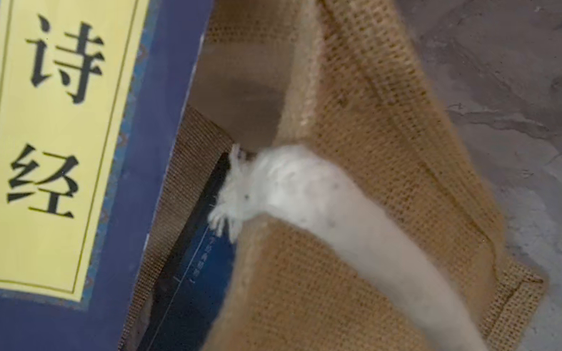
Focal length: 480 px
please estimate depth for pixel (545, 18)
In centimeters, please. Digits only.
35.7

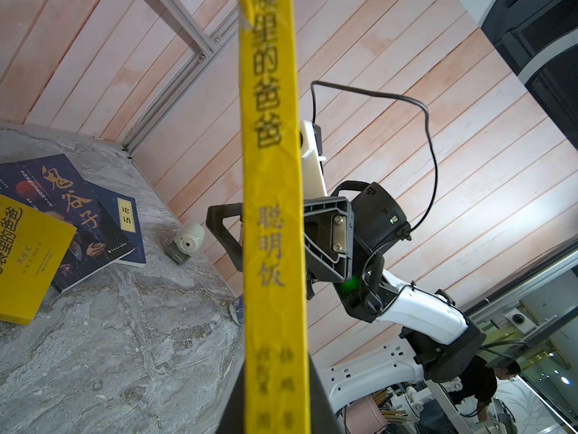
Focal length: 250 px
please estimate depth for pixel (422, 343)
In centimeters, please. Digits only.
45.8

